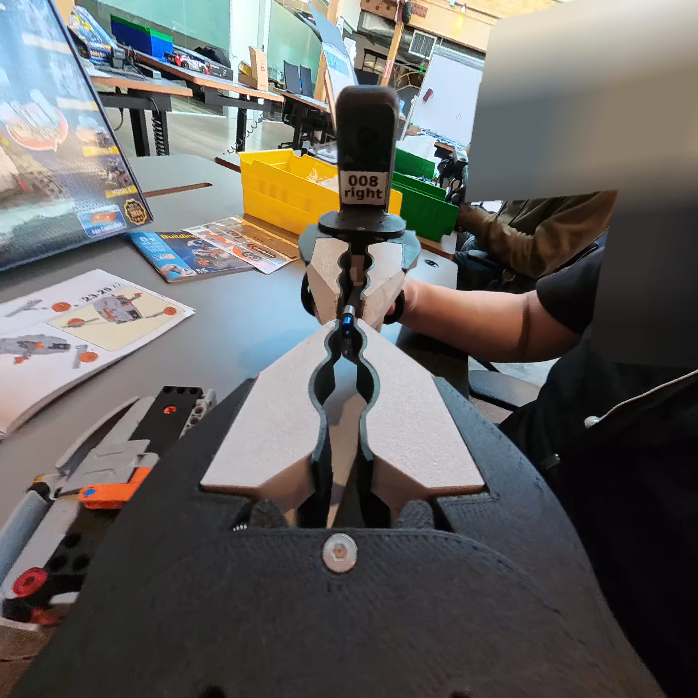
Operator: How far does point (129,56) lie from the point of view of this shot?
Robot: 173.1cm
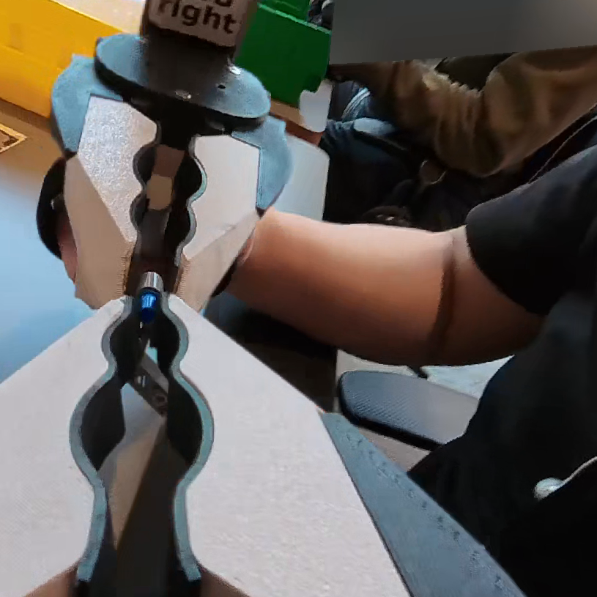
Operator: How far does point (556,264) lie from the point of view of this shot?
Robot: 41.0cm
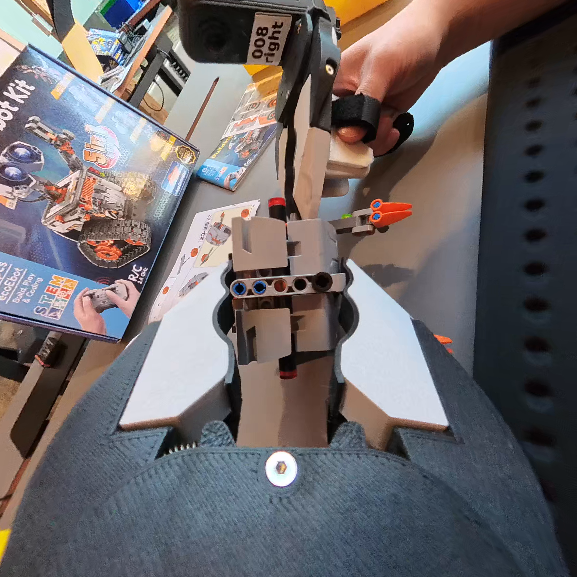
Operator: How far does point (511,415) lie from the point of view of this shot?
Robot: 12.9cm
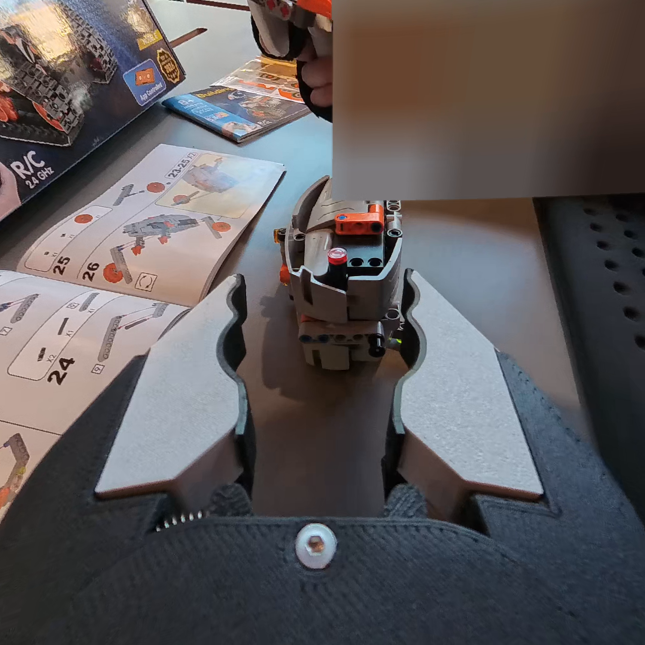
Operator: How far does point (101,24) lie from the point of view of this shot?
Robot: 28.6cm
